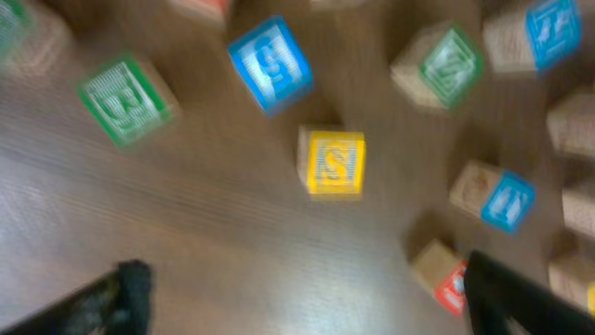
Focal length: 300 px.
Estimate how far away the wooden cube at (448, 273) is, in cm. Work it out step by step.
Physical size ≈ 3.0 cm
Edge pixels: (430, 293), (461, 260)
Size in the image = sqrt((461 - 430)^2 + (293 - 260)^2) = 45 px
Distance = focal length * physical size / size in the image = 300 * 3.0 / 45 = 20.0 cm
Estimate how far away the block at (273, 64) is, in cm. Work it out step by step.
Physical size ≈ 3.1 cm
Edge pixels: (245, 84), (299, 48)
Size in the image = sqrt((299 - 245)^2 + (84 - 48)^2) = 65 px
Distance = focal length * physical size / size in the image = 300 * 3.1 / 65 = 14.3 cm
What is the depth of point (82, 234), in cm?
17.9
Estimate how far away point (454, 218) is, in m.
0.22
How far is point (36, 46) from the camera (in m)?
0.14
